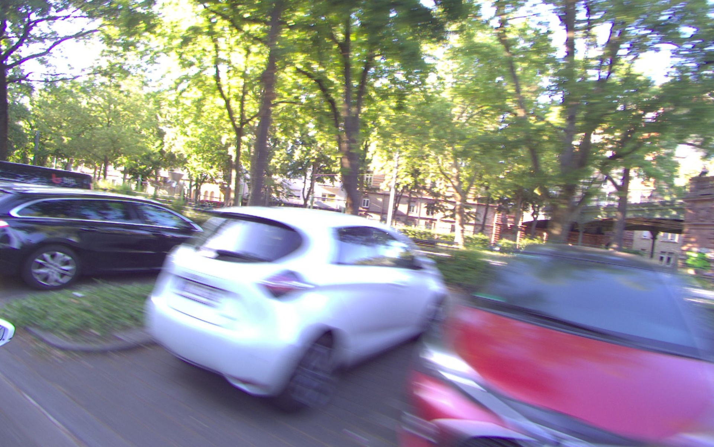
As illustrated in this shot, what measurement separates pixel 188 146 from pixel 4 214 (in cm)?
3544

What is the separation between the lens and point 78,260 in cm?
568

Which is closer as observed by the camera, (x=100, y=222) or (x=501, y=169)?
(x=100, y=222)

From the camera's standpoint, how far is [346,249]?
11.3 feet

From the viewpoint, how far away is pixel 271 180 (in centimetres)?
657

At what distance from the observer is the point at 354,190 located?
11955 mm

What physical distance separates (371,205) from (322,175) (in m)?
10.2

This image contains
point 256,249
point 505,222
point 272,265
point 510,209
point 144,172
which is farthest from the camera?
point 505,222

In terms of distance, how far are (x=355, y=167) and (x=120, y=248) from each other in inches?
293

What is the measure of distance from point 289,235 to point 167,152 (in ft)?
171

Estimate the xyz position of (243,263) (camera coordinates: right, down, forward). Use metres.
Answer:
(-0.86, 0.21, 2.73)

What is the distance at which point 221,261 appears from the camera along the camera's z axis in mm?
2842

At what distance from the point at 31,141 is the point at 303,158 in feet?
104

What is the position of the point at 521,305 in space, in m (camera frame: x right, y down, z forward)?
(1.33, 0.57, 3.00)

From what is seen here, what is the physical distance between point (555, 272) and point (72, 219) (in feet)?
21.5

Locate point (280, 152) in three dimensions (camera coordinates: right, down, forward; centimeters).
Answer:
(-931, -933, 4403)

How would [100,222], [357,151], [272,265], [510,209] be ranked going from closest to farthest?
1. [272,265]
2. [100,222]
3. [357,151]
4. [510,209]

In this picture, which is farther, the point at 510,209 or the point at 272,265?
the point at 510,209

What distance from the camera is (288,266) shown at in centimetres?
277

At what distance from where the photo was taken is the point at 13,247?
5.07 metres

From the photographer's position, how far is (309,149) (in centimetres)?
4382

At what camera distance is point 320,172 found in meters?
51.2

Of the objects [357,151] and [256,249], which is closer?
[256,249]
